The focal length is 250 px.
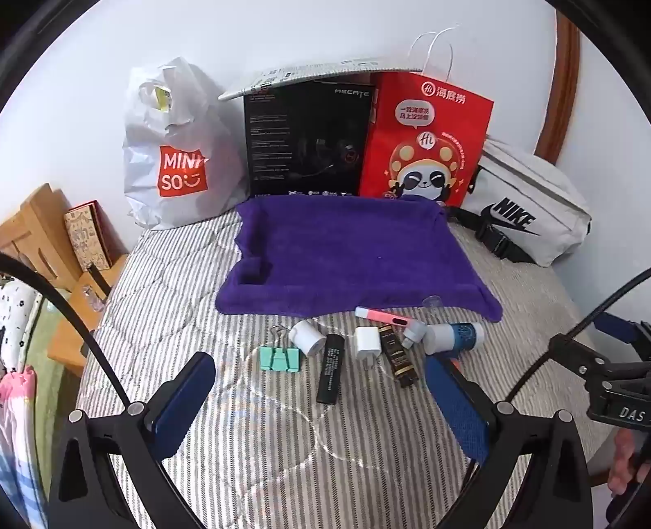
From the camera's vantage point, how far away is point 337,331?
0.292m

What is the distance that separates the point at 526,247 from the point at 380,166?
35.9 cm

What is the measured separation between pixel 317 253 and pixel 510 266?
0.385 m

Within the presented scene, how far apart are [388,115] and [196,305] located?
16.28 inches

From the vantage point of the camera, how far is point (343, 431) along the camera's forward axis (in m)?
0.206

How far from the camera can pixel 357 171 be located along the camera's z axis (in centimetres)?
44.6

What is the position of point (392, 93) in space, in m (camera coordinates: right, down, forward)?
(0.108, -0.278, 0.327)

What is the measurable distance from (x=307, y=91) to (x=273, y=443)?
46.8 cm

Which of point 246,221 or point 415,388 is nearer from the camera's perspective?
point 415,388

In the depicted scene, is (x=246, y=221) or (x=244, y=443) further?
(x=246, y=221)

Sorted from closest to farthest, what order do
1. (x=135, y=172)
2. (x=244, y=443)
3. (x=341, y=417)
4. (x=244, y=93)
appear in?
(x=244, y=443)
(x=341, y=417)
(x=244, y=93)
(x=135, y=172)

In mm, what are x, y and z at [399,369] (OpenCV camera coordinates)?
(81, 113, 248)

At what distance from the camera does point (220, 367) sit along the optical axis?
0.245 metres

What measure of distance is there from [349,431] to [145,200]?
46.6 centimetres

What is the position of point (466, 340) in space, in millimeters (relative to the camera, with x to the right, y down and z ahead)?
(168, 87, 254)

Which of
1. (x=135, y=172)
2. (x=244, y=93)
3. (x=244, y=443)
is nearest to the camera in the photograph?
(x=244, y=443)

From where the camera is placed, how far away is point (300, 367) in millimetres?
255

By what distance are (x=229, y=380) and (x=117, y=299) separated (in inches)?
9.48

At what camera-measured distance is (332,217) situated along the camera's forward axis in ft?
1.428

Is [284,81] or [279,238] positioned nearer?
[284,81]

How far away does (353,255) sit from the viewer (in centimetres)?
37.7

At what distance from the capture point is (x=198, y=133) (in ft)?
0.950

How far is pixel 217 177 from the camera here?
0.369 metres
